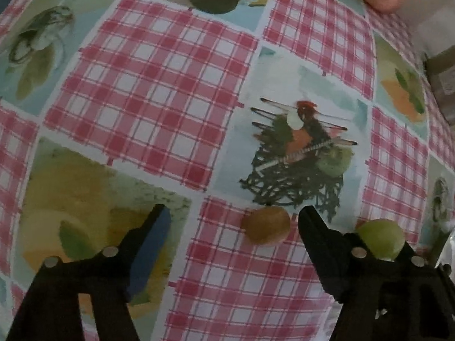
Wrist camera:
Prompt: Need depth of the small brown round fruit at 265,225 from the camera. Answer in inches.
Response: 4.4 inches

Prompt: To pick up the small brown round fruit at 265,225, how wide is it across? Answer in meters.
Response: 0.029 meters

